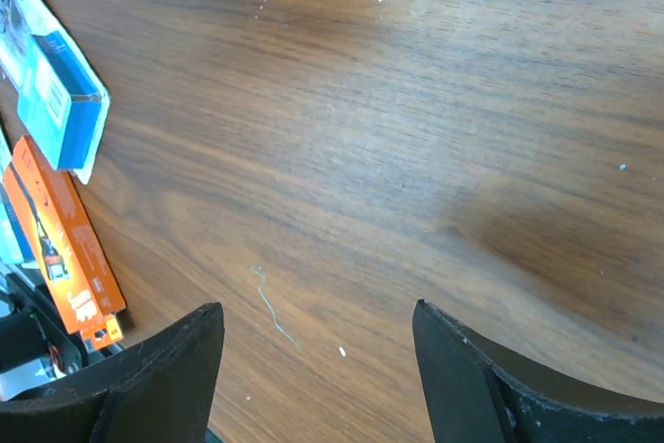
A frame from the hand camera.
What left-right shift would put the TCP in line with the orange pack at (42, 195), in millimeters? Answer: It's 253 mm left.
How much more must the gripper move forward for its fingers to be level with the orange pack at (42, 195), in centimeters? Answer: Estimated 21.5 cm.
